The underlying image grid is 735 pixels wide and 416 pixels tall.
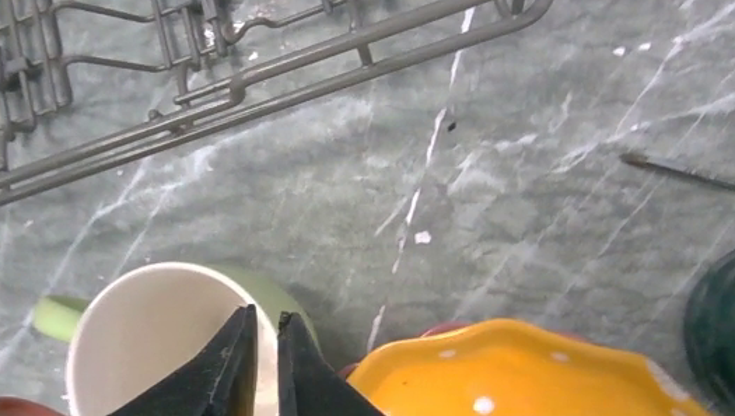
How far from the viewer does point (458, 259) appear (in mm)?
292

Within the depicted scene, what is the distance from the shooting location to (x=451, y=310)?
290 millimetres

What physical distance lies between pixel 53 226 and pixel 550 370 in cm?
26.2

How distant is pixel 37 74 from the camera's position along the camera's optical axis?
328 mm

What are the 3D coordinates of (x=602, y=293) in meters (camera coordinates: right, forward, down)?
(0.103, 0.283, 0.039)

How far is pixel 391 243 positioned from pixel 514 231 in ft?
0.186

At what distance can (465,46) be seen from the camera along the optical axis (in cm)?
30.3

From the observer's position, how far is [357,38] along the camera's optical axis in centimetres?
25.2

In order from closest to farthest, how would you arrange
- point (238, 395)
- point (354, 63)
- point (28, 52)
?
point (238, 395) → point (354, 63) → point (28, 52)

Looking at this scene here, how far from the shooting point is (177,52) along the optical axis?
32.1 cm

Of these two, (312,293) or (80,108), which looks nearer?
(312,293)

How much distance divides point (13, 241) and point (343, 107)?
0.655 feet

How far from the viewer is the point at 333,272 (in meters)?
0.298

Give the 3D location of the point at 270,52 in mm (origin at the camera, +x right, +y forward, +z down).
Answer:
(-51, 315, -80)

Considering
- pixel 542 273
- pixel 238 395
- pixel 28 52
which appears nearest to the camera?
pixel 238 395

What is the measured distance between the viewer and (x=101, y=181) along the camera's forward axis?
1.044 feet

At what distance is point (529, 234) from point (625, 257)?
0.041 m

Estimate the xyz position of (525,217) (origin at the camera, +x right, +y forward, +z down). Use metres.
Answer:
(0.071, 0.291, 0.005)

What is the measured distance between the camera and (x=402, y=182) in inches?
11.80

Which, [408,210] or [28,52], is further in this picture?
[28,52]

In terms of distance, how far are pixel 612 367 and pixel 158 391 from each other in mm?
195

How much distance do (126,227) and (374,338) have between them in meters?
0.144

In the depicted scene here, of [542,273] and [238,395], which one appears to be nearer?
[238,395]
